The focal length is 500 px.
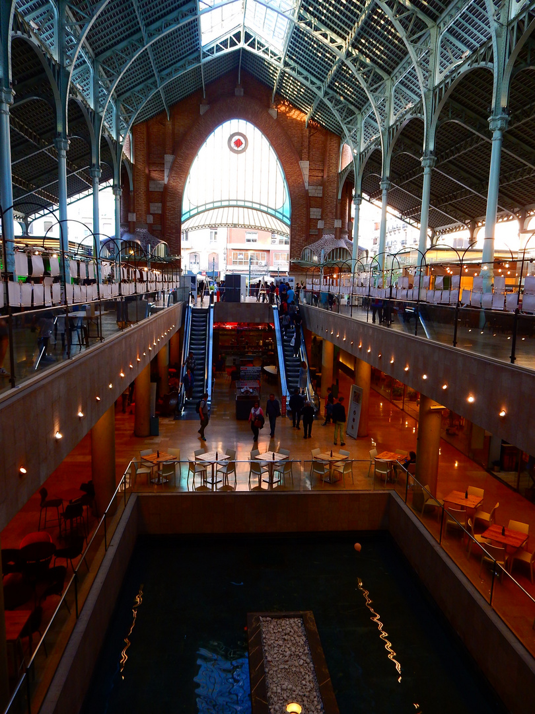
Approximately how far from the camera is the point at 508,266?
29.6 feet

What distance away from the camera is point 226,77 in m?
36.6

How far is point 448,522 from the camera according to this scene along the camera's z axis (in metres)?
9.30

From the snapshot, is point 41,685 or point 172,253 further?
point 172,253

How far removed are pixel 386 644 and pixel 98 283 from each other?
8.48 m

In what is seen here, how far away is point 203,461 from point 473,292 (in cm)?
714

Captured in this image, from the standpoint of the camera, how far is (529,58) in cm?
1608

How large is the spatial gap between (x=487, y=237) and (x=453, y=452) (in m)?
6.65

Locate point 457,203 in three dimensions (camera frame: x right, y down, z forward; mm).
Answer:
(13223, -10693, 34656)

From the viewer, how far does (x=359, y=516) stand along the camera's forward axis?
39.4ft

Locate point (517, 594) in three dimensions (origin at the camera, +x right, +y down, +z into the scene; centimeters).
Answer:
(343, 326, 684)

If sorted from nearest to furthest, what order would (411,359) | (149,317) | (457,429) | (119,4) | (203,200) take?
(411,359) < (149,317) < (457,429) < (119,4) < (203,200)

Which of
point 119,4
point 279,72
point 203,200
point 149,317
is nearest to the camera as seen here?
point 149,317

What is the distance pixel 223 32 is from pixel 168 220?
12.5 metres

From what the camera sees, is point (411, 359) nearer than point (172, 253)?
Yes

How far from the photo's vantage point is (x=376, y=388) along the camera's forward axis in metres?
25.2

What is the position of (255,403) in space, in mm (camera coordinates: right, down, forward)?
(-408, 1555, 16625)

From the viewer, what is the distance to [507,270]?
9070 millimetres

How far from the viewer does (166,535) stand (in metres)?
11.6

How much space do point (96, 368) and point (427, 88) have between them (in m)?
18.6

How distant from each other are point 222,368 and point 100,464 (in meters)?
17.1

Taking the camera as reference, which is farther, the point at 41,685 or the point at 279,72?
the point at 279,72

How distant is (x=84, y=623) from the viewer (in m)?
6.91
